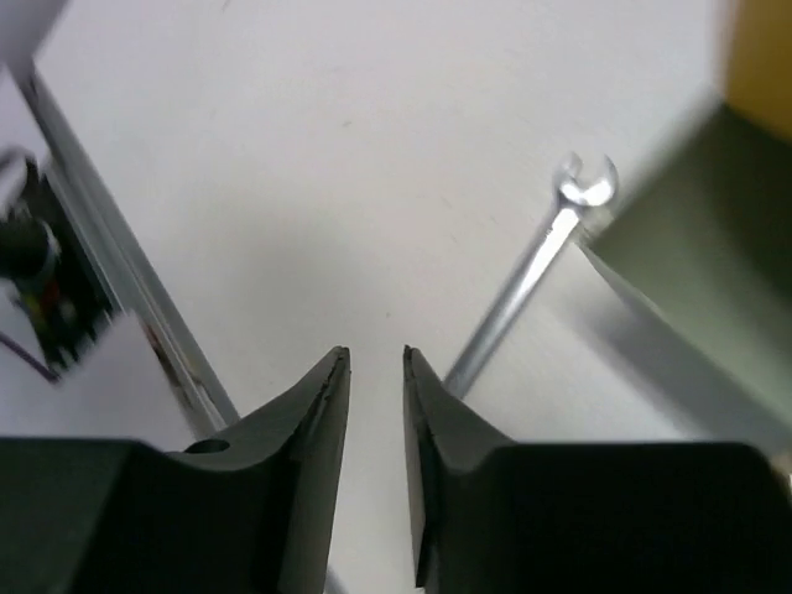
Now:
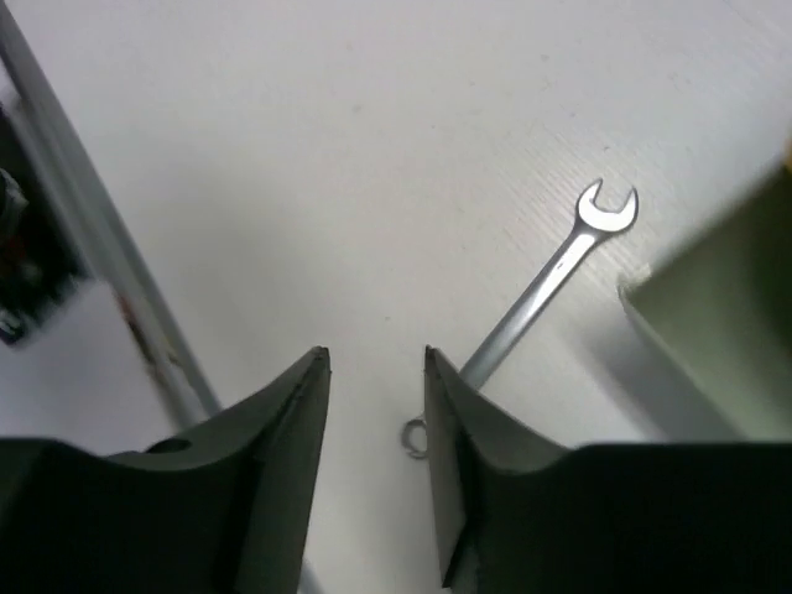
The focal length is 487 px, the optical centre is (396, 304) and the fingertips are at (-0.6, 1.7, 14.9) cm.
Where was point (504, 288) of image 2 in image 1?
[495, 273]
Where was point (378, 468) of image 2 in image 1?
[389, 465]
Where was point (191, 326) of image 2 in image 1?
[211, 346]
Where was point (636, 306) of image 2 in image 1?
[600, 255]
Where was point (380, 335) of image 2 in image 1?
[383, 333]
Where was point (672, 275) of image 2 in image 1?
[635, 219]
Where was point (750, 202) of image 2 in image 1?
[698, 138]
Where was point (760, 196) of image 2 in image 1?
[706, 132]
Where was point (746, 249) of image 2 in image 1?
[707, 191]
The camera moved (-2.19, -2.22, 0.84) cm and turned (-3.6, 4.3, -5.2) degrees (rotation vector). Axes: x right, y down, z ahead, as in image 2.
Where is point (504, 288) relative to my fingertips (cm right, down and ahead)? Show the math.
Same point in image 1: (495, 273)
Lens distortion: small
Without the rotation = (495, 273) rotated by (3.6, -4.3, 5.2) degrees = (462, 250)
Shift in x = 462 - 504 = -42 px
Pixels from centre = 462 - 396 = 66 px
Depth = (focal length · move right - pixels from centre · move ahead) / shift = (487 · (-2.19) - 66 · 0.84) / (-42) = (-1066.53 - 55.44) / (-42) = -1121.97 / (-42) = 26.7 cm
Right of the camera = (x - centre x) · depth / focal length = (504 - 396) · 26.7 / 487 = 5.9 cm
Down from the camera = (y - centre y) · depth / focal length = (288 - 304) · 26.7 / 487 = -0.9 cm
From the fingertips = (right, down, depth) - fingertips = (5.9, -0.9, 26.7) - (-0.6, 1.7, 14.9) = (6.5, -2.6, 11.8) cm
Between the fingers? no
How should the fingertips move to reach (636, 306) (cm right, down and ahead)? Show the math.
Same point in image 1: (600, 255)
Lens distortion: small
Without the rotation = (600, 255) rotated by (3.6, -4.3, 5.2) degrees = (564, 242)
Shift in x = 564 - 636 = -72 px
Pixels from centre = 564 - 396 = 168 px
Depth = (focal length · move right - pixels from centre · move ahead) / shift = (487 · (-2.19) - 168 · 0.84) / (-72) = (-1066.53 - 141.12) / (-72) = -1207.65 / (-72) = 16.8 cm
Right of the camera = (x - centre x) · depth / focal length = (636 - 396) · 16.8 / 487 = 8.3 cm
Down from the camera = (y - centre y) · depth / focal length = (306 - 304) · 16.8 / 487 = 0.1 cm
From the fingertips = (right, down, depth) - fingertips = (8.3, 0.1, 16.8) - (-0.6, 1.7, 14.9) = (8.9, -1.6, 1.9) cm
Between the fingers? no
